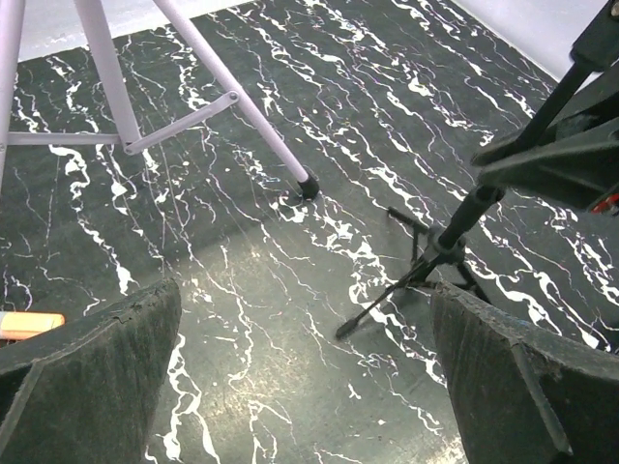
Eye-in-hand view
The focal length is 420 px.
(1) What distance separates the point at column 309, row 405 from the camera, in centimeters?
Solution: 36.8 centimeters
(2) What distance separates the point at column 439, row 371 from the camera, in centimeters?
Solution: 40.0 centimeters
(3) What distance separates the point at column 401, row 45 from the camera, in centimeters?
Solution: 67.6 centimeters
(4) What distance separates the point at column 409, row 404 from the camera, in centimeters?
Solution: 38.0 centimeters
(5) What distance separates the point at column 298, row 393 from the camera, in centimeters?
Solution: 37.2 centimeters
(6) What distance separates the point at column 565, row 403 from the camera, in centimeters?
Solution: 7.1 centimeters
